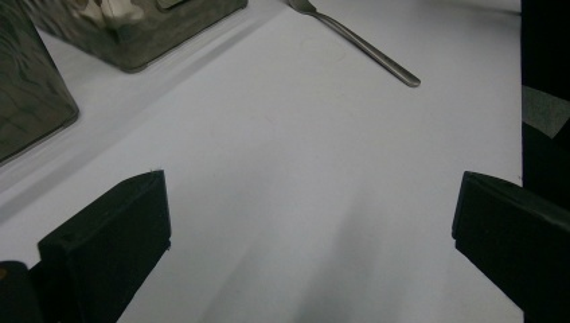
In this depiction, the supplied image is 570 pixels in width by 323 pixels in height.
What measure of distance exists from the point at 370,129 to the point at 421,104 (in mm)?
58

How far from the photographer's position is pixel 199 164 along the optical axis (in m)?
0.167

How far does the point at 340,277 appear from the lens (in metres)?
0.138

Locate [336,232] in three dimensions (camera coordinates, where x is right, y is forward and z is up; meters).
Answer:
(0.027, 0.152, -0.037)

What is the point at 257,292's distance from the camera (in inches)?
5.09

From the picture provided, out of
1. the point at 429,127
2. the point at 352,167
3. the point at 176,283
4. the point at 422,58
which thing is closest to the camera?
the point at 176,283

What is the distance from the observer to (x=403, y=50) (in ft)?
0.895

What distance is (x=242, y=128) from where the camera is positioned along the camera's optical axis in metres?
0.188

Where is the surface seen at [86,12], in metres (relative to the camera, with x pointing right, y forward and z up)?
(-0.124, 0.180, 0.093)

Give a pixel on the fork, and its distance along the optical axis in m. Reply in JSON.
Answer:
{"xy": [363, 43], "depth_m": 0.265}

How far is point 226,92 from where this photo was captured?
20.8 centimetres

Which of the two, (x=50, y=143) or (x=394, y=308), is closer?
(x=394, y=308)

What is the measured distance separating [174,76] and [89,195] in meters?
0.104

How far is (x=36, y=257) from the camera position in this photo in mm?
126

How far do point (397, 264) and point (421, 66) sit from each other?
0.189 m

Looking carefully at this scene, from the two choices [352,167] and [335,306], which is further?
[352,167]

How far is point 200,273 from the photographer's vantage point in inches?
5.17

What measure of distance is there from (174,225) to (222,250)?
0.028 metres
